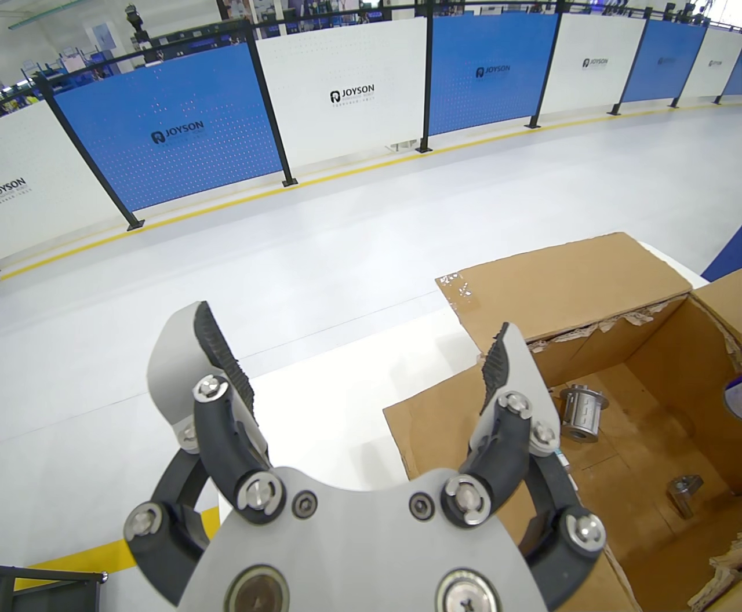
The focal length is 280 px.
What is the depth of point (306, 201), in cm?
236.4
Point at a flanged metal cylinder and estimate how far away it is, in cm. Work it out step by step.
Pixel: (582, 414)
Opposite edges: (584, 386), (584, 442)
Apparent size = 442 - 386 = 56 px
Physical size: about 7.2 cm
Distance = focal length * physical size / apparent size = 280 * 7.2 / 56 = 36.0 cm
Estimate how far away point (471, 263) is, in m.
1.664
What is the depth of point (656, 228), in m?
1.726
